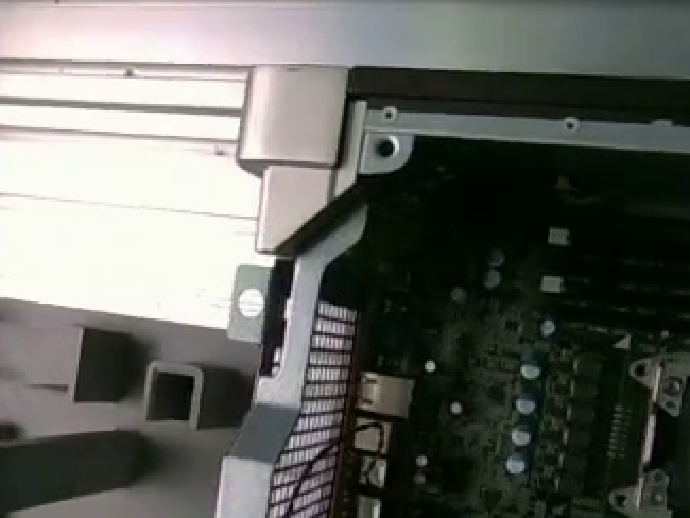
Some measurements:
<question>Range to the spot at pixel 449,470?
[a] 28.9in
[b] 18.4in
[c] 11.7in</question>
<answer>[c] 11.7in</answer>
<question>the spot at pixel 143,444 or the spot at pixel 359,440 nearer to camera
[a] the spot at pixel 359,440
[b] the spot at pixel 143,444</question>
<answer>[a] the spot at pixel 359,440</answer>
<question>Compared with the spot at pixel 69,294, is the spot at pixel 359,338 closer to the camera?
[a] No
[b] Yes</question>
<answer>[b] Yes</answer>
